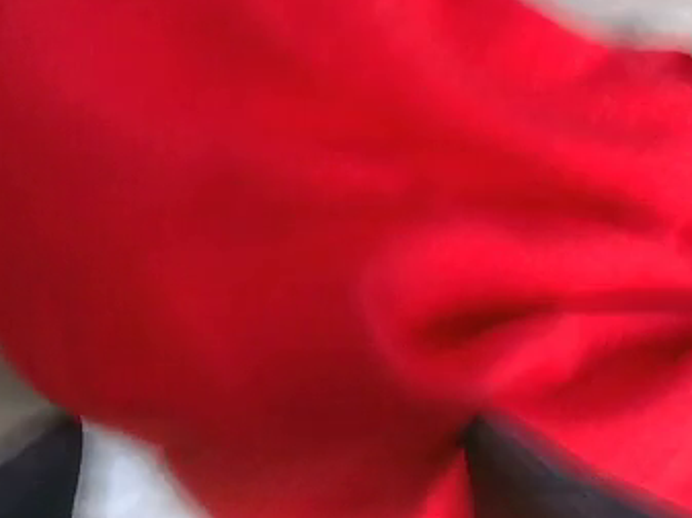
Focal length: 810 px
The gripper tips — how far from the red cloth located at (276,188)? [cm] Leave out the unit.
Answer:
4.2
